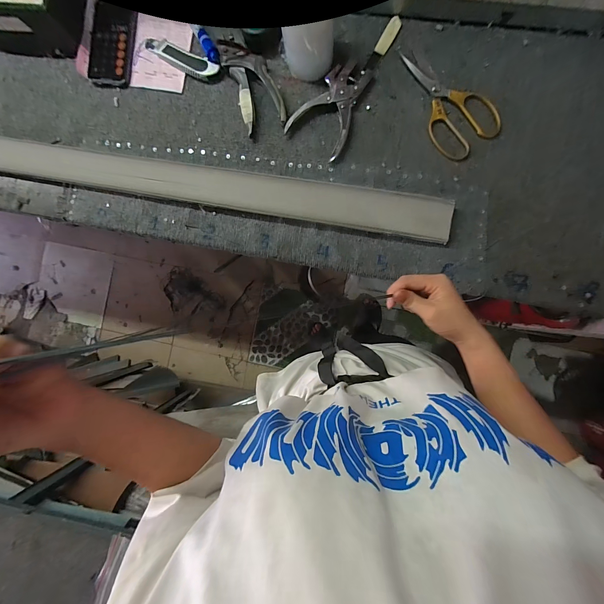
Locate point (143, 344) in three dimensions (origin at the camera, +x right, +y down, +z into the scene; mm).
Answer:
(-769, 205, 1361)

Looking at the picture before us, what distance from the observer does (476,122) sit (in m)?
0.441

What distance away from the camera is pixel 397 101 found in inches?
17.78

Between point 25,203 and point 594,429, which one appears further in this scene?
point 594,429

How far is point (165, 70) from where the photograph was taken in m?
0.486

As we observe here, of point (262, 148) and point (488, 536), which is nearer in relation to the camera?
point (488, 536)

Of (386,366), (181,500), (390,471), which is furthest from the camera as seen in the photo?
(386,366)

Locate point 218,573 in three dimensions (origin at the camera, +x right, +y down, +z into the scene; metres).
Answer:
(-0.048, 0.156, 0.161)

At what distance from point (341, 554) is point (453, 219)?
1.451 feet

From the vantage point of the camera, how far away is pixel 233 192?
47.0cm

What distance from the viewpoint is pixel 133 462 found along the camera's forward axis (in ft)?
0.862

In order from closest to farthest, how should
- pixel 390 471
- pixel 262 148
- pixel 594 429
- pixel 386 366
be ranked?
pixel 390 471, pixel 386 366, pixel 262 148, pixel 594 429

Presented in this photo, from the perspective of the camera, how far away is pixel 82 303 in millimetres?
1431

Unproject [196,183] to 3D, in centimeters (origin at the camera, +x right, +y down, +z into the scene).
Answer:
(-17.9, -20.1, 47.6)

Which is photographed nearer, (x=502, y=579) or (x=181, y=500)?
(x=502, y=579)

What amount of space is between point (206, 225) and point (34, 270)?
162.1 cm

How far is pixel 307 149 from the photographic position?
0.469 metres

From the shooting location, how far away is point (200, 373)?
137.4 cm

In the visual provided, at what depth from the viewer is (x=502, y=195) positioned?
43.9 centimetres

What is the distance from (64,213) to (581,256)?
0.855 metres

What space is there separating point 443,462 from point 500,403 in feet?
0.677

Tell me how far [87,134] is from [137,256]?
3.393 ft

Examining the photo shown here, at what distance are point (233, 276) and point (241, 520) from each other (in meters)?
1.284
